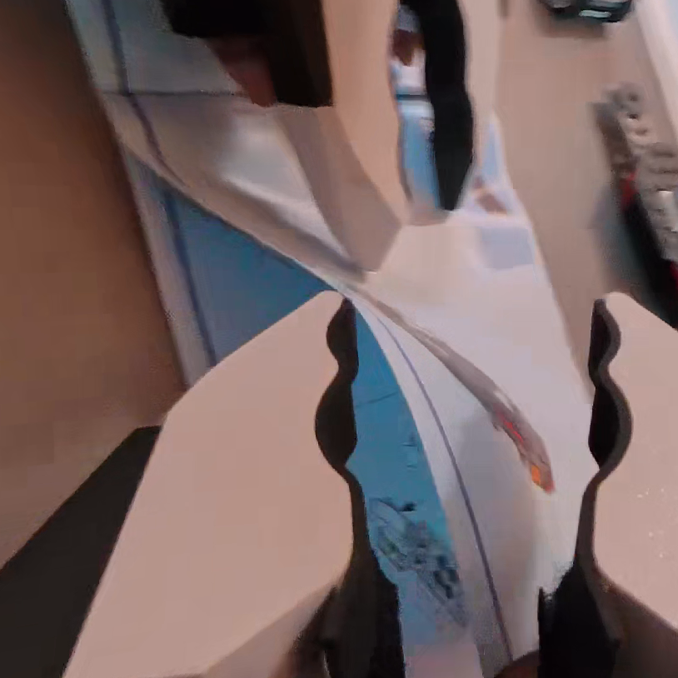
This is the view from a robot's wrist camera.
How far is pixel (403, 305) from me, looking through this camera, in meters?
0.204 m
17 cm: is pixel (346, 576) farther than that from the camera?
no
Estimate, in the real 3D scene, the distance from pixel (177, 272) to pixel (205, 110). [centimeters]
4.8 cm
